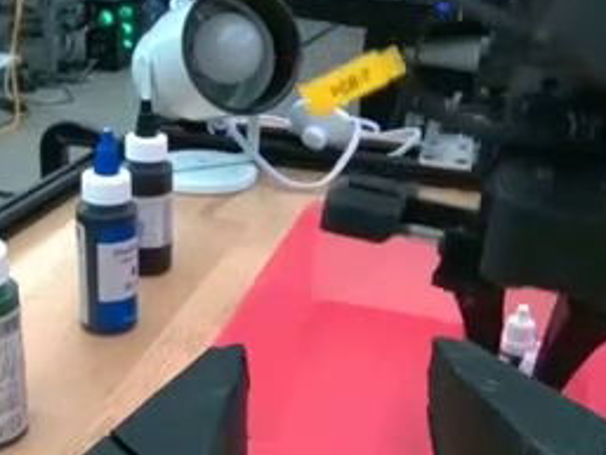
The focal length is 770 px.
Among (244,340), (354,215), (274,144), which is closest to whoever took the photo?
(354,215)

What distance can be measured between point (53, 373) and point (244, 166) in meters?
0.351

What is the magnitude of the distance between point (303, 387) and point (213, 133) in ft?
1.355

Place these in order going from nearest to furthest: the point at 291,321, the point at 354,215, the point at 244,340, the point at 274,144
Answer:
the point at 354,215
the point at 244,340
the point at 291,321
the point at 274,144

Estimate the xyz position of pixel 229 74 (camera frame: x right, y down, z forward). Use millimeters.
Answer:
(-62, -127, 629)

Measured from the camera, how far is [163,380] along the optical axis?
403mm

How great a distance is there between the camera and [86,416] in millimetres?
370

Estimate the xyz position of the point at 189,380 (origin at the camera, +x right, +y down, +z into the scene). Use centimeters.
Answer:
(-1.3, 1.8, 8.9)

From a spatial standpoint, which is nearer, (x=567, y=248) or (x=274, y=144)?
(x=567, y=248)

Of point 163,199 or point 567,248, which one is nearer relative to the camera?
point 567,248

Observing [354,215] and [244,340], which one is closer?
[354,215]

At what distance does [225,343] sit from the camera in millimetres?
335

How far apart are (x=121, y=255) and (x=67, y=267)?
112 millimetres

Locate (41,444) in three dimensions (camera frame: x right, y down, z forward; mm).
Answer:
(-123, 101, 349)

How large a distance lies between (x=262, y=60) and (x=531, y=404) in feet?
1.892

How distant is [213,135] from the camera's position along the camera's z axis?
767mm

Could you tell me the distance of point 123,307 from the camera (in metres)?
0.436

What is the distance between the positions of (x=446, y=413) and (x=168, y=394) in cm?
3.5

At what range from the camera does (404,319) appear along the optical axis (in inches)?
19.06

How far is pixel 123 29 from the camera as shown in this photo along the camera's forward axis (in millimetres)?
3994

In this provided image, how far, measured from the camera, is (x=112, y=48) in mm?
4007

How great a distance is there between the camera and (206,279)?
1.696ft

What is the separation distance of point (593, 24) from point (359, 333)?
0.282m
